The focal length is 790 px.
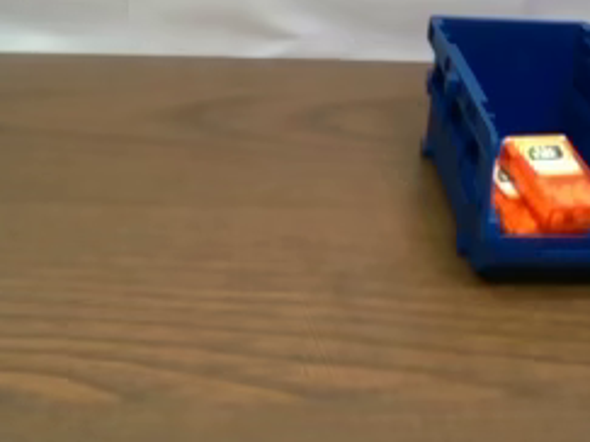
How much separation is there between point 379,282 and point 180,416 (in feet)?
0.41

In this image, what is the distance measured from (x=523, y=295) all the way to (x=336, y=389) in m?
0.12

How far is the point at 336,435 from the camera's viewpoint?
31.1 cm

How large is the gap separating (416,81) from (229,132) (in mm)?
163

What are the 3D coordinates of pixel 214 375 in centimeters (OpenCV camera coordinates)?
(-3.4, 6.5, 33.4)

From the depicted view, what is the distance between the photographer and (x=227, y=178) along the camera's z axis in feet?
1.53

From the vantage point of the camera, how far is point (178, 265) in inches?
15.49

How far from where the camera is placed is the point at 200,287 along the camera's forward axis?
1.251 ft

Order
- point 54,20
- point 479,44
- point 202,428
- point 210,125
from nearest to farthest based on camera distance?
point 202,428 → point 479,44 → point 210,125 → point 54,20

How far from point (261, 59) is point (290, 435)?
1.203 feet

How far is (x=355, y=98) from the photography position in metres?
0.56

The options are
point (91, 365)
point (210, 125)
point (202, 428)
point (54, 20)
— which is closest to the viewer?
point (202, 428)

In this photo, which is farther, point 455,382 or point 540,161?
point 540,161

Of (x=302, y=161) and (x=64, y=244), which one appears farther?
(x=302, y=161)

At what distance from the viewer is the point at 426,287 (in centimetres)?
38.9

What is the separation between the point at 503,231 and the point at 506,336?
53mm

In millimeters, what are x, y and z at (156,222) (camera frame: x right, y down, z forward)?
(-75, 0, 425)

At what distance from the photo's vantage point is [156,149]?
48.9cm

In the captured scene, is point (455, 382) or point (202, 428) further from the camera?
point (455, 382)

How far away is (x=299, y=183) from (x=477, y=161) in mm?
117

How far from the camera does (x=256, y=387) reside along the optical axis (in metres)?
0.33

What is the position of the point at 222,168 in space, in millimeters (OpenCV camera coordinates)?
(-44, -32, 473)

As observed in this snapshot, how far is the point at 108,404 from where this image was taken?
0.32m
